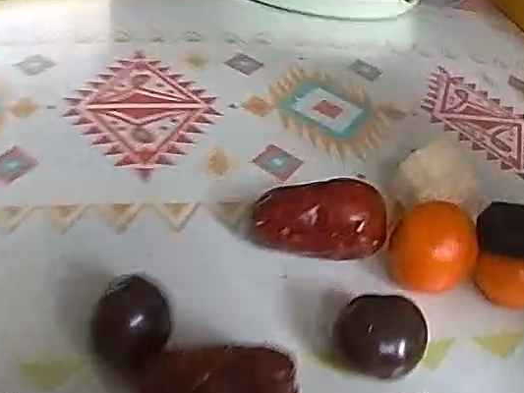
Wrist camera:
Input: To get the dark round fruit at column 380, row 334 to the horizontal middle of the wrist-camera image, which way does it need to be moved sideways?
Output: left
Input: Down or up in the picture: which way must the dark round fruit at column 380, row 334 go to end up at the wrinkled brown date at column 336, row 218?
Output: up
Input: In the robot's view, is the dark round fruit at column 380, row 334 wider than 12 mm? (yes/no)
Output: yes
